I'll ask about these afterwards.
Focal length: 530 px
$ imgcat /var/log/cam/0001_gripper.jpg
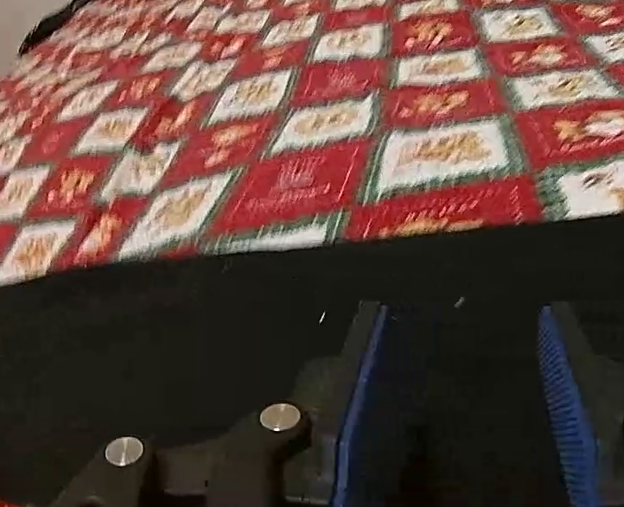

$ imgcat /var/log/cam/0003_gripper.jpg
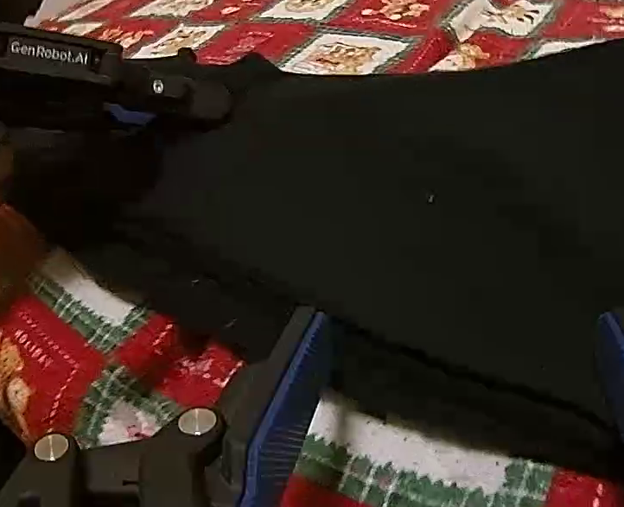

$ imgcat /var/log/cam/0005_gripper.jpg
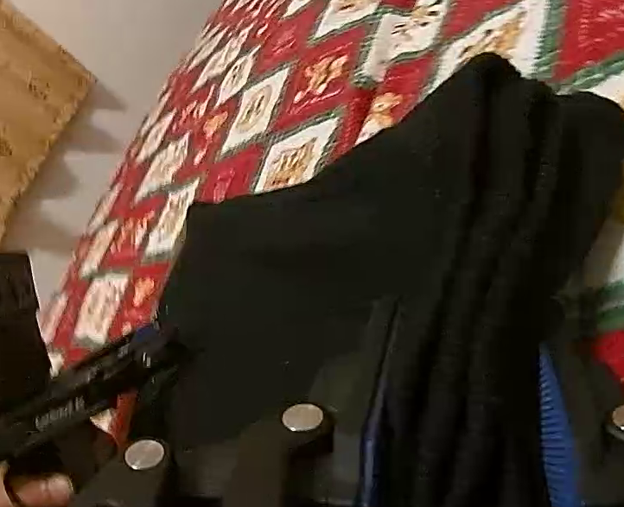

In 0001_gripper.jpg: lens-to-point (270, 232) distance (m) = 0.284
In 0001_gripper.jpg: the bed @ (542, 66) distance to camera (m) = 0.394
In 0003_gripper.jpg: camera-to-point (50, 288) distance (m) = 0.241
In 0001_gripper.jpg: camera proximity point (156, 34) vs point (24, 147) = point (24, 147)
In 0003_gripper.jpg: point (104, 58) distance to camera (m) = 0.188
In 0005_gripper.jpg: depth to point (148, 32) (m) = 1.865
